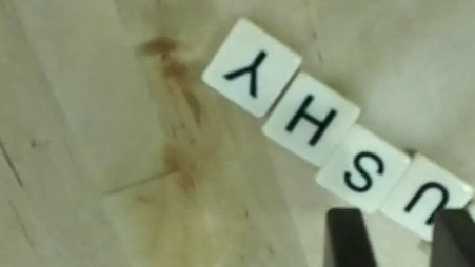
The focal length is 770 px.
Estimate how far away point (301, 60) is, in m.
0.190
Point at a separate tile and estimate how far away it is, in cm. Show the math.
Location: (312, 120)
Opposite edges: (280, 100), (341, 139)
Apparent span = sqrt((341 - 280)^2 + (139 - 100)^2) = 72 px
Actual span ≈ 1.9 cm
Distance from the camera = focal length * actual span / apparent span = 770 * 1.9 / 72 = 20.3 cm
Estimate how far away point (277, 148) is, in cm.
20.2
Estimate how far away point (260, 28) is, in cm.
18.8
